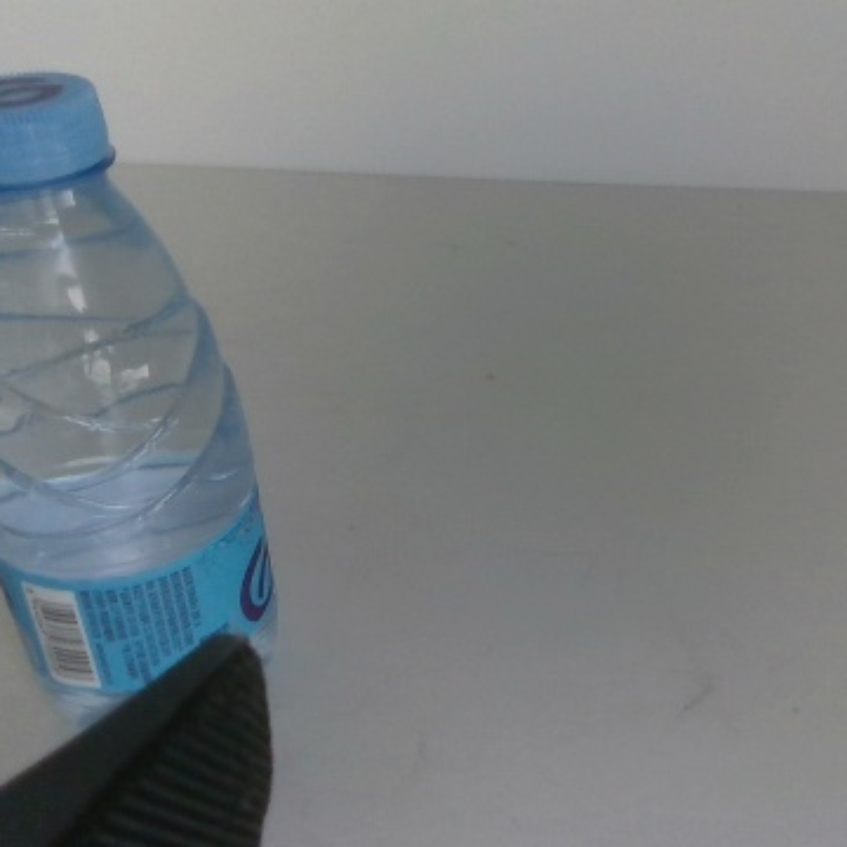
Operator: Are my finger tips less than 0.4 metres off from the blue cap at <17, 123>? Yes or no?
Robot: Yes.
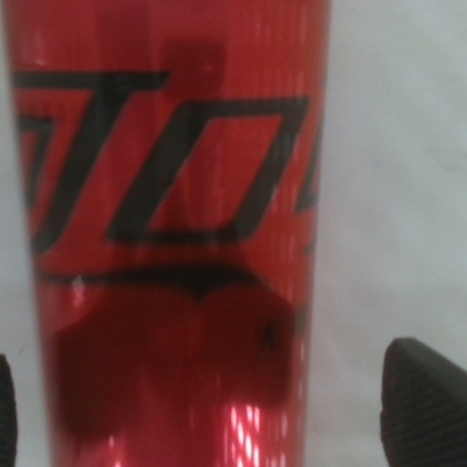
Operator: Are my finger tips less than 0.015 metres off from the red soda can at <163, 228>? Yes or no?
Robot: No.
